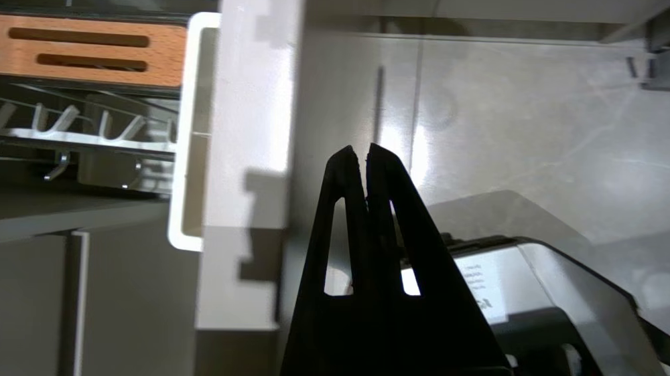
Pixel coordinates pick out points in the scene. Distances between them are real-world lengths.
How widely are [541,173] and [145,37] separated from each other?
74.3 cm

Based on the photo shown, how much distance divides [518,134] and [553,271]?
0.348 meters

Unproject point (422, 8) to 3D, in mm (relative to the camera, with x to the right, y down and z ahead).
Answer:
(146, -300, 726)

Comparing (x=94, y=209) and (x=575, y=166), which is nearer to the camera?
(x=94, y=209)

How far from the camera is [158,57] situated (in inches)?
13.36

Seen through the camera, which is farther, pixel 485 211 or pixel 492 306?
pixel 485 211

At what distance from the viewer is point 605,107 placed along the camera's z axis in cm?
82.1

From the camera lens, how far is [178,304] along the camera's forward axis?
718mm

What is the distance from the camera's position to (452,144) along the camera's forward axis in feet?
2.840

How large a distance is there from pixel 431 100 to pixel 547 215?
31.4 centimetres

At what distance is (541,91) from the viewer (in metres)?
0.836

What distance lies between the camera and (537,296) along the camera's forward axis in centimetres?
58.0

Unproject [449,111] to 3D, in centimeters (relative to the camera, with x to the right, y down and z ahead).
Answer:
(22.6, -15.1, 86.5)

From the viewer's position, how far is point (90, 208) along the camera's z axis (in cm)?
52.2

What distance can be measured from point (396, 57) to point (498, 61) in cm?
19.7

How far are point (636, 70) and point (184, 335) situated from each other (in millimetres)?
951

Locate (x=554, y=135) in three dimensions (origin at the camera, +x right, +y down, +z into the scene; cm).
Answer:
(41.9, -10.0, 83.4)

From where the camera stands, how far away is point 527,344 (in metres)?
0.581

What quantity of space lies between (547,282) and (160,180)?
619mm

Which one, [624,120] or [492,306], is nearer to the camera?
[492,306]

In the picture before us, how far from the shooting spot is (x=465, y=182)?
0.863 metres
